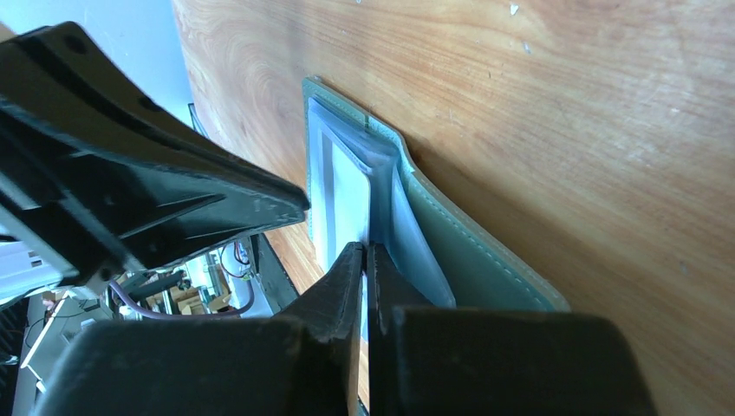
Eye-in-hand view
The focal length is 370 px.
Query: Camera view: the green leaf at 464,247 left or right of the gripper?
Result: For the green leaf at 464,247, it's right.
